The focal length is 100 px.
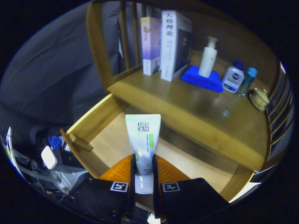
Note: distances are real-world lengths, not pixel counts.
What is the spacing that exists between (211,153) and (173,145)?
0.420ft

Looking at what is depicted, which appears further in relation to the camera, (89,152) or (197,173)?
(89,152)

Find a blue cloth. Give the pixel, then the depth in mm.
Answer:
[202,79], 267 mm

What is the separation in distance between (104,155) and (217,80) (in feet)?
1.463

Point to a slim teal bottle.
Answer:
(247, 80)

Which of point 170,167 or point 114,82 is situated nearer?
point 170,167

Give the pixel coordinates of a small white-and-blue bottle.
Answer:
[232, 79]

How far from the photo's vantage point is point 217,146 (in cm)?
15.4

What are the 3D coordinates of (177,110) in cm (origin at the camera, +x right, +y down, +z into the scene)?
(6.1, -0.4, 21.7)

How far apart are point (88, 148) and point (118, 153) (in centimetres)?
9.9

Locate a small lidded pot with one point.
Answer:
(259, 98)

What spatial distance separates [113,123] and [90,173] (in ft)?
0.711

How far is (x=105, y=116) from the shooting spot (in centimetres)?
29.9

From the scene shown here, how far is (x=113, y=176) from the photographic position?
0.075 metres

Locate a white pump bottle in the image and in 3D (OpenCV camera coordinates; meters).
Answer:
(207, 58), at (0.185, -0.195, 0.241)

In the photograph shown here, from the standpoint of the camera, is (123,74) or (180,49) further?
(123,74)

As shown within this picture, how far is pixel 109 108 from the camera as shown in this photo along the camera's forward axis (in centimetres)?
29.9

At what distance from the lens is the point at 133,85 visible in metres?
0.286

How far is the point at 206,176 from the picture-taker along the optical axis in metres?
0.197

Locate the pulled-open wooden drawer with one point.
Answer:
[94, 121]

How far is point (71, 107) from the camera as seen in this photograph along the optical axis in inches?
28.65

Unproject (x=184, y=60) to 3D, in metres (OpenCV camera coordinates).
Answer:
(0.115, -0.198, 0.284)

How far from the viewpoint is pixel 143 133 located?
5.17 inches
